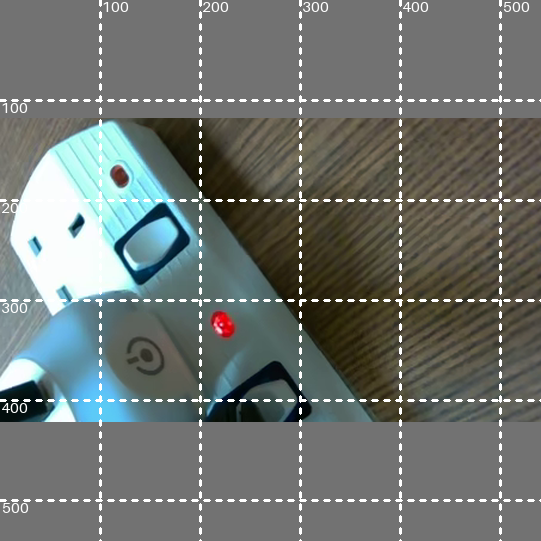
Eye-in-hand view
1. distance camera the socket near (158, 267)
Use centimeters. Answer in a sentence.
The socket near (158, 267) is at a depth of 10.6 cm.
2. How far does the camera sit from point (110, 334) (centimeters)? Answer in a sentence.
Point (110, 334) is at a depth of 7.9 cm.
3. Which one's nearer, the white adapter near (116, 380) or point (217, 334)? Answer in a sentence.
Depth-wise, of the white adapter near (116, 380) and point (217, 334), the nearer is the white adapter near (116, 380).
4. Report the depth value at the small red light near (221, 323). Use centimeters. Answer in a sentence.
The camera is separated from the small red light near (221, 323) by 9.9 cm.
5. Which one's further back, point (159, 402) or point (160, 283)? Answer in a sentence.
Of point (159, 402) and point (160, 283), the camera is farther from point (160, 283).
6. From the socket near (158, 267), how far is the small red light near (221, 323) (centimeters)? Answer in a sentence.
In the real scene, the socket near (158, 267) and the small red light near (221, 323) are separated by 2.4 cm, point to point.
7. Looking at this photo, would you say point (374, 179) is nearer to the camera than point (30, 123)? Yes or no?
yes
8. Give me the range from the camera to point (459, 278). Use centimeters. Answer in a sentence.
Measured from the camera, point (459, 278) is 9.3 cm away.
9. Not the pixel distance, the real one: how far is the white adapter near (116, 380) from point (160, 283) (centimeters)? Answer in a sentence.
A string stretched from the white adapter near (116, 380) to point (160, 283) would measure 3.6 cm.
